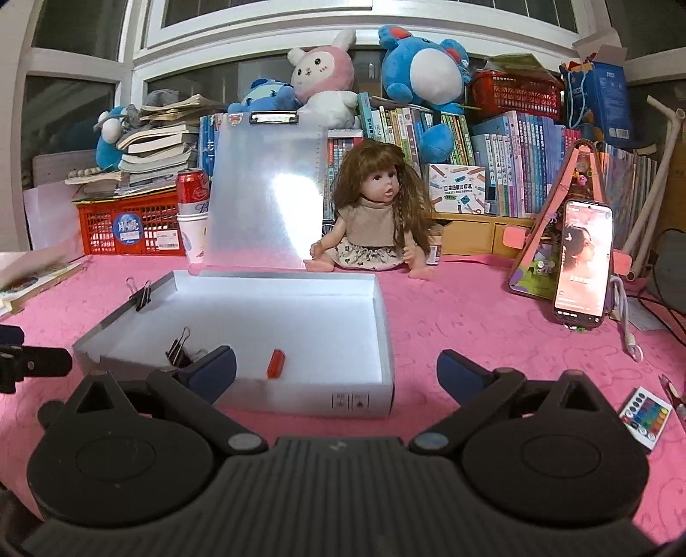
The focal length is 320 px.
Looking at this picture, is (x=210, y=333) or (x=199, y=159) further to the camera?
(x=199, y=159)

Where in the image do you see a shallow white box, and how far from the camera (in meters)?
[299, 403], 0.217 meters

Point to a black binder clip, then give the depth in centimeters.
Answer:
(178, 350), 27.2 centimeters

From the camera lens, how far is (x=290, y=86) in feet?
1.94

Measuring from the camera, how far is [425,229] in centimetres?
53.7

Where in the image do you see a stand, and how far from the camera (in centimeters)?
[537,265], 41.5 centimeters

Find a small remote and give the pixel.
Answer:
(645,415)

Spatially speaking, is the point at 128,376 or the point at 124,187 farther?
the point at 124,187

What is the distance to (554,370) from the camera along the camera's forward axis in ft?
0.85

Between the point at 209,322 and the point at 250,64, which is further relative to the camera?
the point at 250,64

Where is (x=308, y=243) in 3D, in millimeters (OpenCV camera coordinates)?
(-56, -53, 572)

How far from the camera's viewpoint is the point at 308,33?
663 millimetres

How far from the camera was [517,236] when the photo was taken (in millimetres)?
454

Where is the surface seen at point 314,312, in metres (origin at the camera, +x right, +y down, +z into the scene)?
(-0.030, 0.048, 0.381)

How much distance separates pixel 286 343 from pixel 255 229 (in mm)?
315

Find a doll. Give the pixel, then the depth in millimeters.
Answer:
[379, 218], 535 millimeters

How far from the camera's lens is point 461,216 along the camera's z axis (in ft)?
1.92

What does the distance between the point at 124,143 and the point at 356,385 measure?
70.3 centimetres

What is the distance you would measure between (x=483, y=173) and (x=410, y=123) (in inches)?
7.23

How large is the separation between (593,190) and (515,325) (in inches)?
8.95

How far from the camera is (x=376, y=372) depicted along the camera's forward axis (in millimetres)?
273

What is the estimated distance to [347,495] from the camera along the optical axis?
0.04 meters
